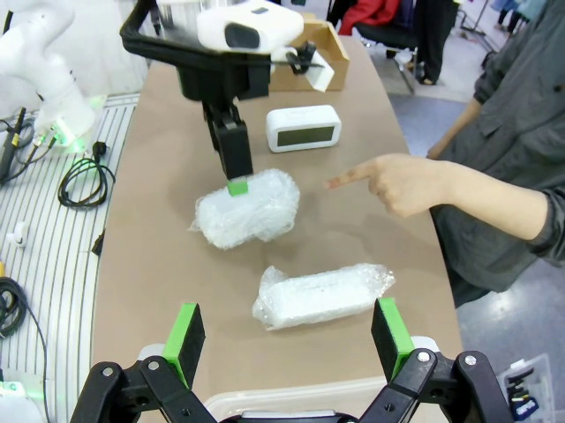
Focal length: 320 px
The camera depth at pixel <208, 369> is 420 millimetres.
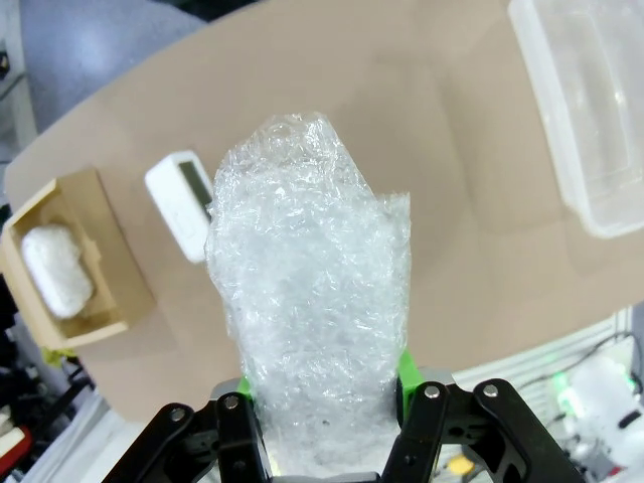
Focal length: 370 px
The camera depth at the cardboard box at <117, 262> is 485 millimetres.
